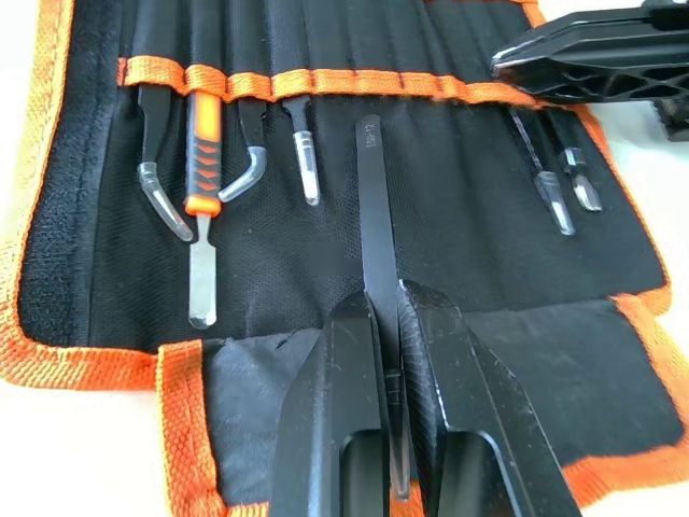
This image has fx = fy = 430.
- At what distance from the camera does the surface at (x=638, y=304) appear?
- Estimated at 0.145 m.
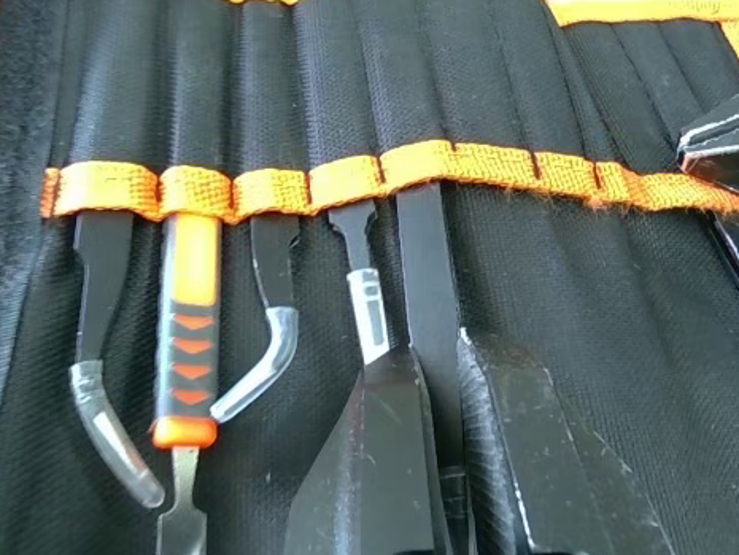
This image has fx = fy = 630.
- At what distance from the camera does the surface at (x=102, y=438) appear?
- Estimated at 0.095 m.
